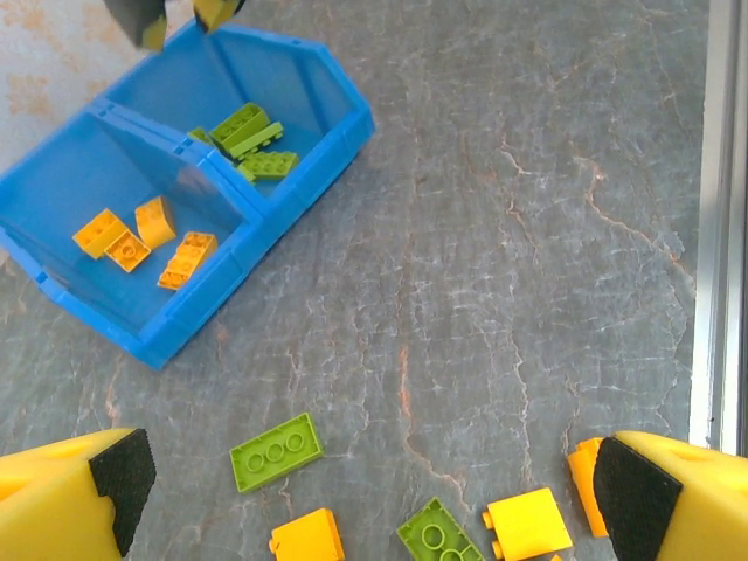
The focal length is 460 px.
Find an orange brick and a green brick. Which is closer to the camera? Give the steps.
Orange brick: pixel (528, 521), depth ≈ 26.4 cm
Green brick: pixel (275, 451), depth ≈ 33.2 cm
Compare the depths: 26.4 < 33.2
Answer: orange brick
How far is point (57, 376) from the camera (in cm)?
43.1
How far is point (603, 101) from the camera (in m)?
0.442
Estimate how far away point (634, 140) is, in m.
0.407
